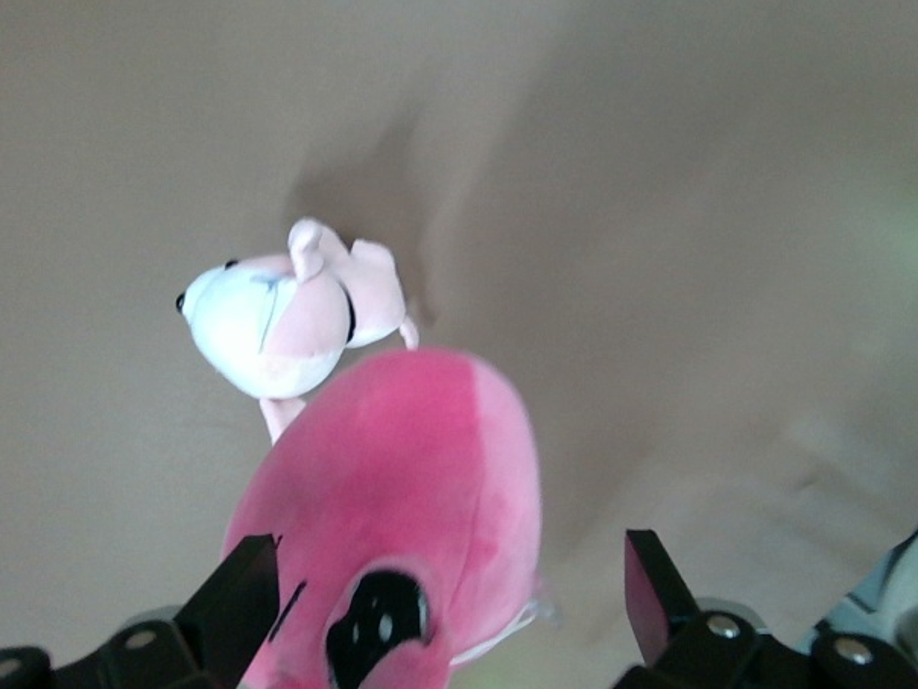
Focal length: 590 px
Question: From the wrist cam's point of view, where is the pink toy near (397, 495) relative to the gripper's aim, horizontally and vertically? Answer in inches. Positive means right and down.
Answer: (-0.7, -0.2)

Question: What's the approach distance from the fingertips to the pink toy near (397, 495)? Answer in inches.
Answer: 0.9

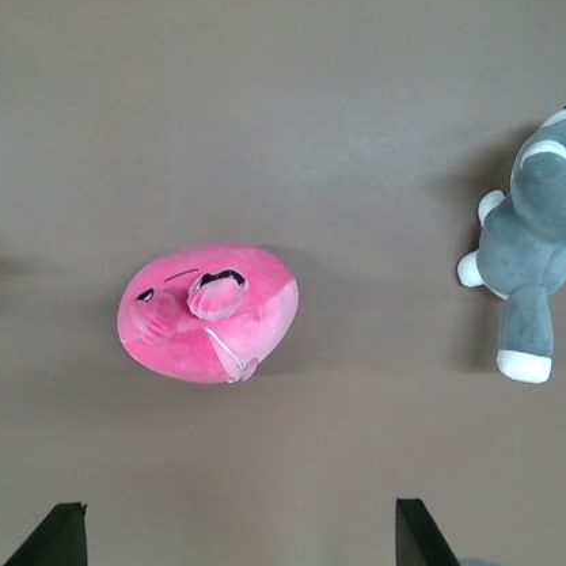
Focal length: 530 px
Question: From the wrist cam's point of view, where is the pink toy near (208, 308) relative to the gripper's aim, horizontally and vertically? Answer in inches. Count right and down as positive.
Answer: (-1.7, -1.4)

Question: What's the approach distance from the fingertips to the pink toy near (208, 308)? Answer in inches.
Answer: 11.2

